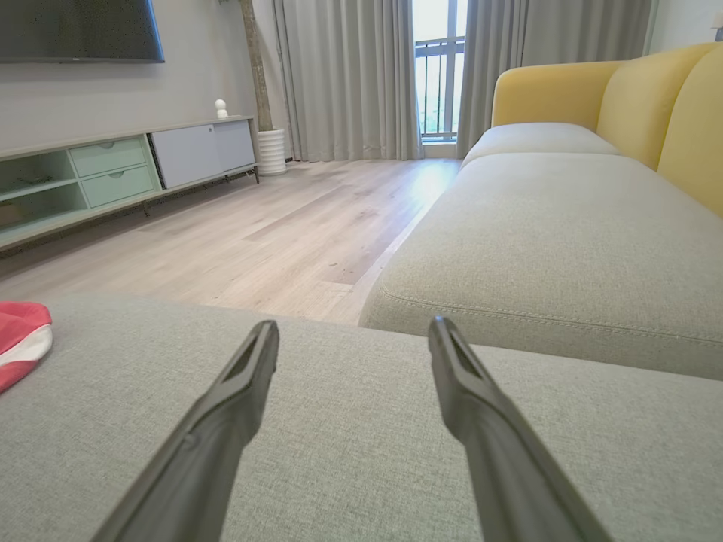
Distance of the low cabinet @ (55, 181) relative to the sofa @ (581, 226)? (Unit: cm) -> about 220.6 cm
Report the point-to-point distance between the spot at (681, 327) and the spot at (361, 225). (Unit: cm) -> about 154.4 cm
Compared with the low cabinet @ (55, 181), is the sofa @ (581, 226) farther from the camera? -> no
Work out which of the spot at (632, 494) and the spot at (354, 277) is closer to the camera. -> the spot at (632, 494)
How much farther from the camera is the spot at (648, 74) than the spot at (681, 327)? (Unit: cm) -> about 99.8 cm
